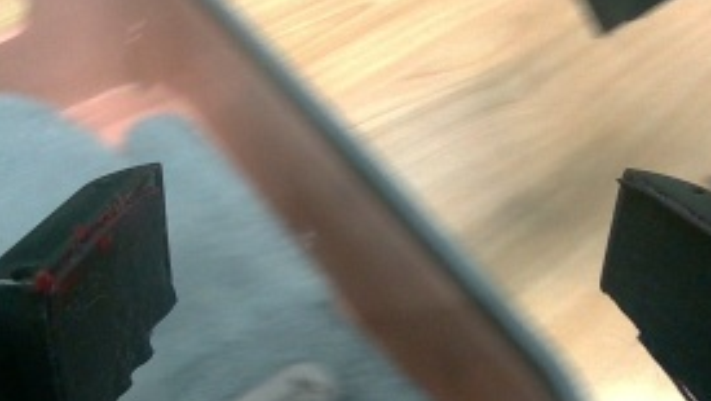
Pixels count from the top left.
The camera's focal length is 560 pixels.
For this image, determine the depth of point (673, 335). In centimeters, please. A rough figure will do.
Approximately 9 centimetres.

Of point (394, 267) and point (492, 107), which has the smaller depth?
point (394, 267)

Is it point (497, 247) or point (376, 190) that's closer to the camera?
Point (376, 190) is nearer the lens.

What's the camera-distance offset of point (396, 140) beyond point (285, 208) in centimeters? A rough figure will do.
5 centimetres farther.

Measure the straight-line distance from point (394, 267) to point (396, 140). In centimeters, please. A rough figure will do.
About 12 centimetres, straight-line.

